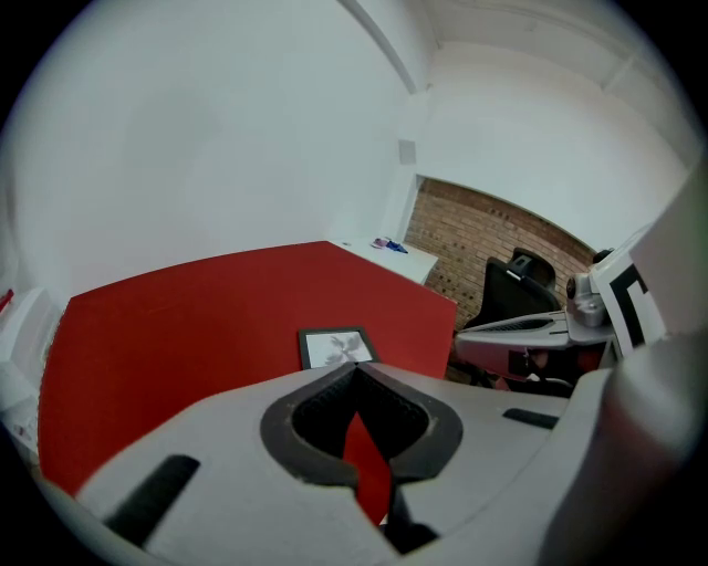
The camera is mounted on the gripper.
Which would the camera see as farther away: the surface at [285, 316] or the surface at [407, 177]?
the surface at [407, 177]

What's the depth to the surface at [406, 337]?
16.2 inches

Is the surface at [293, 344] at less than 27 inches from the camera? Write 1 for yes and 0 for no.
1

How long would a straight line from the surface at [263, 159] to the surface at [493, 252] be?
72.3 inches

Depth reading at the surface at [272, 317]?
14.3 inches

